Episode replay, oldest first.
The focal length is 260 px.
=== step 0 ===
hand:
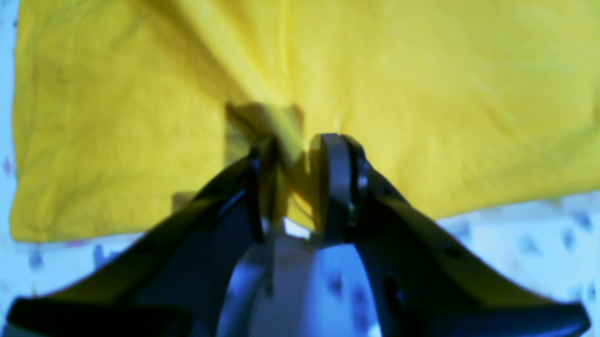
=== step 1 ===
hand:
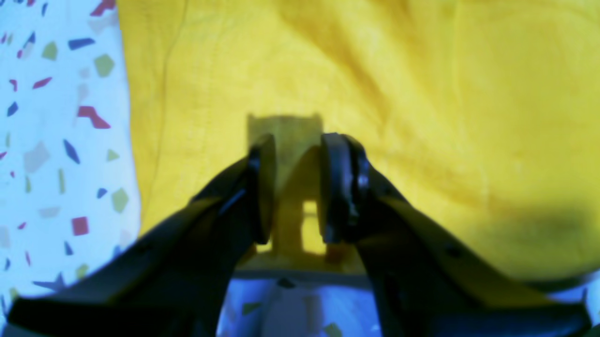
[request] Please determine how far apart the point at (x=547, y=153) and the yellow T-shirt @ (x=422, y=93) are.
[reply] About 0.071 m, straight-line.
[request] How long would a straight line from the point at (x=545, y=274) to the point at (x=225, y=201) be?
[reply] 0.171 m
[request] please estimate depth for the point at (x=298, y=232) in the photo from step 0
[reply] 0.114 m or so.
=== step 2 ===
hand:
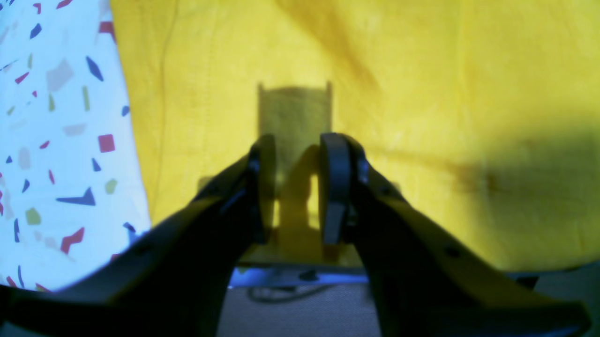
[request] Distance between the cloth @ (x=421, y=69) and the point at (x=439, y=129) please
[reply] About 0.034 m, straight-line.
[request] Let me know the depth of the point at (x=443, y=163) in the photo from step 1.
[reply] About 0.135 m from the camera.
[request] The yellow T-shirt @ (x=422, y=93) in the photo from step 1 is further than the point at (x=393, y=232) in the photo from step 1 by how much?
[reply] Looks like 0.057 m.
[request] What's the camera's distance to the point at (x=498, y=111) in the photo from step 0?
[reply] The camera is 0.116 m from the point at (x=498, y=111) in the photo from step 0.
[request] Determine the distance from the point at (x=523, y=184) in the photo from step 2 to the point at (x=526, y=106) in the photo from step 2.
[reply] Straight line: 0.042 m.
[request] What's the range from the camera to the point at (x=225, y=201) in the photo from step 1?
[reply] Close to 0.083 m.
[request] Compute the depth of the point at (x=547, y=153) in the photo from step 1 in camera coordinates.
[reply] The point at (x=547, y=153) in the photo from step 1 sits about 0.129 m away.
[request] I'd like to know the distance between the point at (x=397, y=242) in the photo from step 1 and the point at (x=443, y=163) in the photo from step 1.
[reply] It comes to 0.081 m.
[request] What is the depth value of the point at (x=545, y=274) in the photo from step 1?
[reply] Looks like 0.136 m.
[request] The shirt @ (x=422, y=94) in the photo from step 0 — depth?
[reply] The shirt @ (x=422, y=94) in the photo from step 0 sits about 0.121 m away.
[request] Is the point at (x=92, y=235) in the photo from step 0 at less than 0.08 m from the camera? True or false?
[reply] false
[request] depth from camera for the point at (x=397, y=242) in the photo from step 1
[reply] That's 0.074 m.
